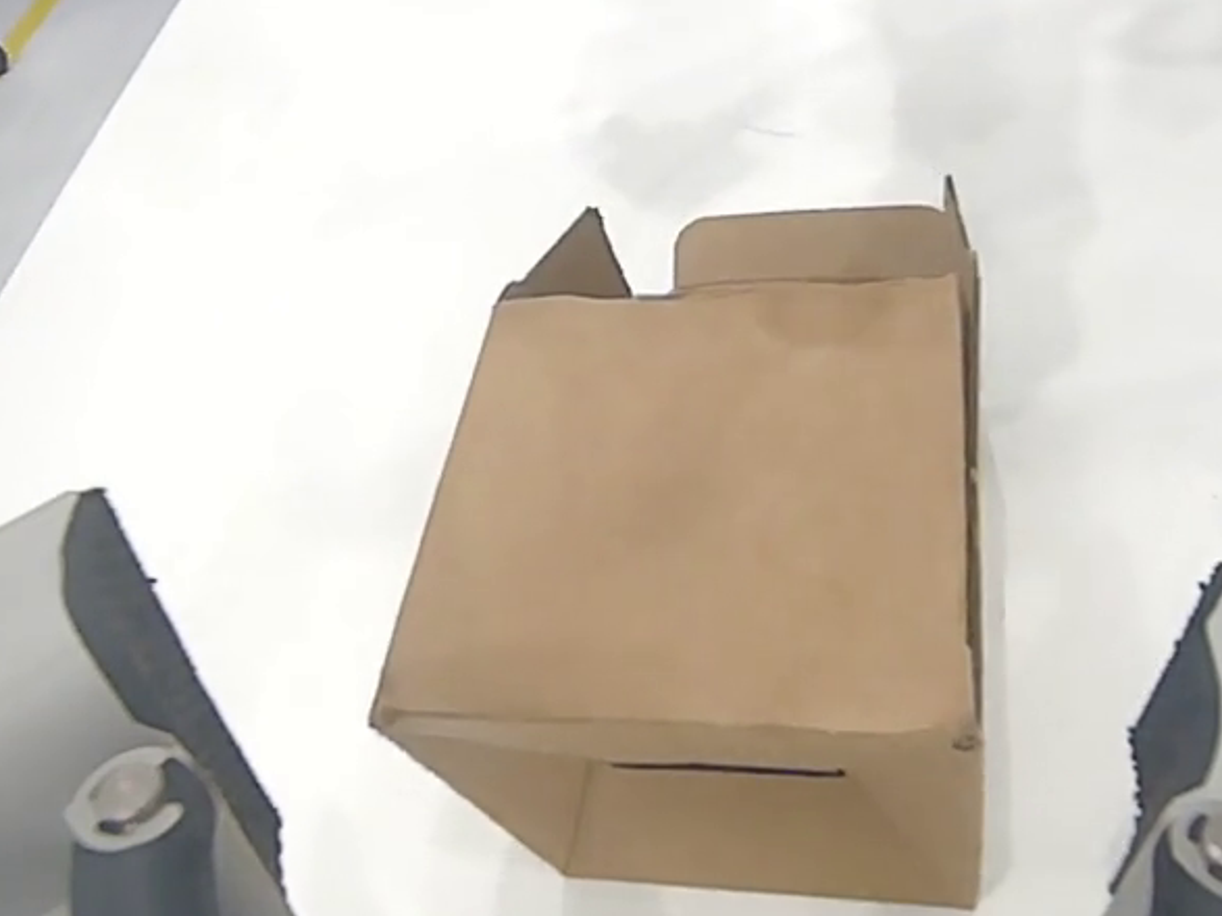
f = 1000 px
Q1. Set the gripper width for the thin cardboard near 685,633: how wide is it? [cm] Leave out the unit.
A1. 8.1

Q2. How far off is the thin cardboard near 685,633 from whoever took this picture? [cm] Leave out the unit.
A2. 13.0

